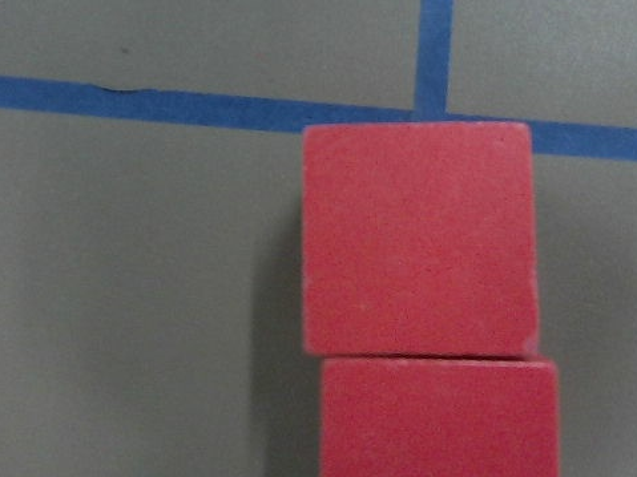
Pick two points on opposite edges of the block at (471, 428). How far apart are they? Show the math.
Real size ~ 5.0 cm
Edge pixels: (322, 428), (557, 428)
Size in the image = 557 - 322 = 235 px
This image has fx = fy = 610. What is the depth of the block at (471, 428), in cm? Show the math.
Depth = focal length * real size / size in the image = 610 * 5.0 / 235 = 13.0 cm
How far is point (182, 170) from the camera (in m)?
0.186
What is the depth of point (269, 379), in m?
0.179
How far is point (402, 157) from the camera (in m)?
0.136
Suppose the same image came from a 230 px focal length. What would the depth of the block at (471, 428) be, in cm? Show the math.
Depth = focal length * real size / size in the image = 230 * 5.0 / 235 = 4.9 cm
